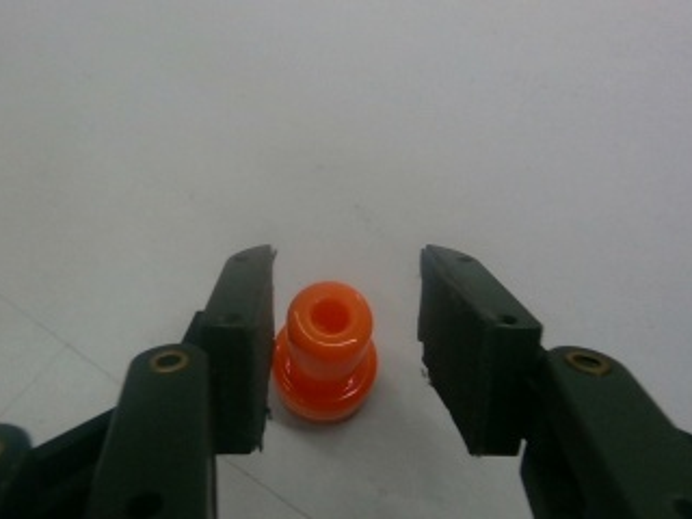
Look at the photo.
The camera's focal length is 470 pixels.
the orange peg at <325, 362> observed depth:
9.7 centimetres.
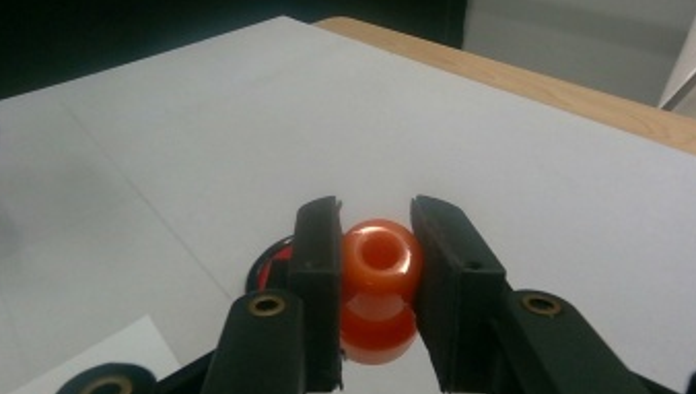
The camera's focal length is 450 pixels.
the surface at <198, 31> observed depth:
64.3 centimetres.
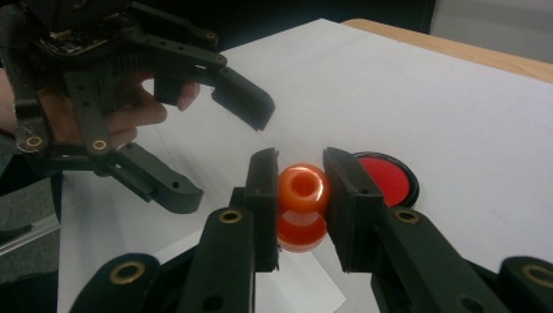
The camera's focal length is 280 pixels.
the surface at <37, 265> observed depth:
100.5 centimetres.
